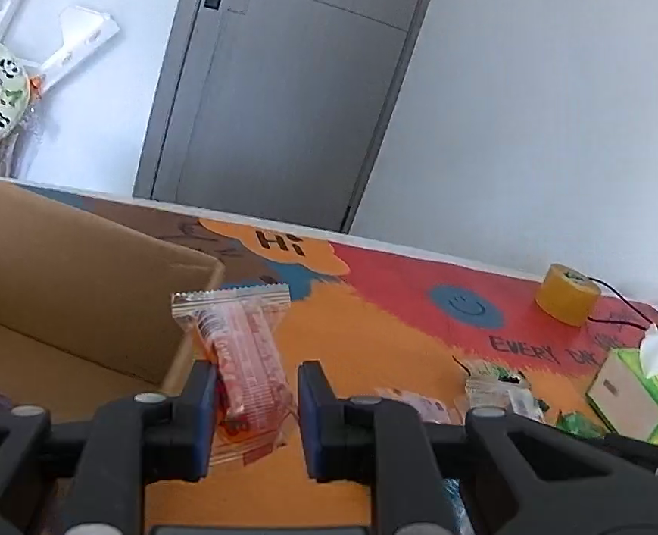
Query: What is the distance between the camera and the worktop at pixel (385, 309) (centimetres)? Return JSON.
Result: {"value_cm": 54.6}
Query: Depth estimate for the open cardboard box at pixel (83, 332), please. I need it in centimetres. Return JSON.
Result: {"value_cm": 31.3}
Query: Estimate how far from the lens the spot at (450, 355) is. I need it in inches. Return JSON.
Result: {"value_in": 19.9}
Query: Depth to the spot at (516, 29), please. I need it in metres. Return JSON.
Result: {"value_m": 1.433}
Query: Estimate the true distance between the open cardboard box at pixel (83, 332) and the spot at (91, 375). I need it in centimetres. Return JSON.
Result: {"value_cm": 2.7}
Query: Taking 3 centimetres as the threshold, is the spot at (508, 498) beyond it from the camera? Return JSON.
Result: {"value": true}
